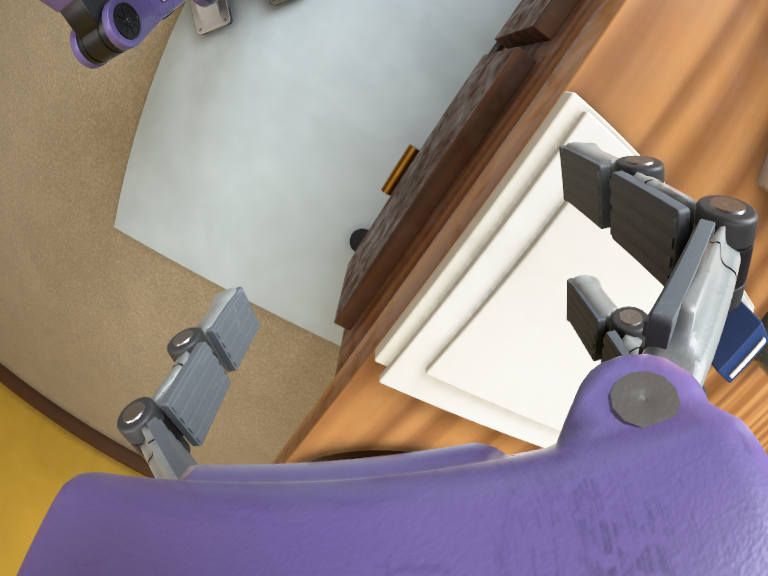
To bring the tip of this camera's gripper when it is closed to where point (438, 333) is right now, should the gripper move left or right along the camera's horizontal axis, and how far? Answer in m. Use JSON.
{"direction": "right", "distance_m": 0.029}

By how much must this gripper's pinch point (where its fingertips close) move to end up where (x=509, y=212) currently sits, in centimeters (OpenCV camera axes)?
(6.5, -3.8, 6.6)

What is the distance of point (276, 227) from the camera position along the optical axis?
1.054 m

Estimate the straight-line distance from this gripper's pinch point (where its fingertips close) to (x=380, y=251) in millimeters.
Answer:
491

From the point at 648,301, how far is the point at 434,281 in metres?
0.153

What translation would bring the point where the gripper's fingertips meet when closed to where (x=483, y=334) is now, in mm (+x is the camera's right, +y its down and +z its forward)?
(57, 35, 96)

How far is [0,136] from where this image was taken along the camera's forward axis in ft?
2.856

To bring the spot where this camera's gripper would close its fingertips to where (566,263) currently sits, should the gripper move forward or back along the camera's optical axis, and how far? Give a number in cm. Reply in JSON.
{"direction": "forward", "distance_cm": 6.7}

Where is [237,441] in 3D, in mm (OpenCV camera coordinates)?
(-673, 705, 1603)

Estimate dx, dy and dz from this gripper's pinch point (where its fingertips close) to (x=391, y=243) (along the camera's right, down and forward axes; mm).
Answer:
(5, -67, 479)

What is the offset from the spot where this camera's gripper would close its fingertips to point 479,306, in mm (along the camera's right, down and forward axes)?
(53, 17, 92)

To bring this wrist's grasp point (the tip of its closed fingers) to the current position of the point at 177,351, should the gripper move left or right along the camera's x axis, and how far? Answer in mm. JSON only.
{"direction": "left", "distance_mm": 77}

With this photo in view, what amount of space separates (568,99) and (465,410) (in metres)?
0.231

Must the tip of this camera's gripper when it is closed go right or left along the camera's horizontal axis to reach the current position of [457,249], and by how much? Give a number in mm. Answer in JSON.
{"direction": "right", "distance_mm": 38}

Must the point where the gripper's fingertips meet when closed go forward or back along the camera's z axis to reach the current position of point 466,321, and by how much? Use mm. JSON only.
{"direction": "forward", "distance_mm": 99}

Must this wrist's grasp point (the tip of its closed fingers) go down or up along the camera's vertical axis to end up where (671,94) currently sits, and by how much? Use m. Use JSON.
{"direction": "up", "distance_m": 0.120}

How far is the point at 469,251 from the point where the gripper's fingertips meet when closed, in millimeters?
95

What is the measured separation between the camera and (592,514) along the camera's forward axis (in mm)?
23

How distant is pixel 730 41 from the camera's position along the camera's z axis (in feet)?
0.498
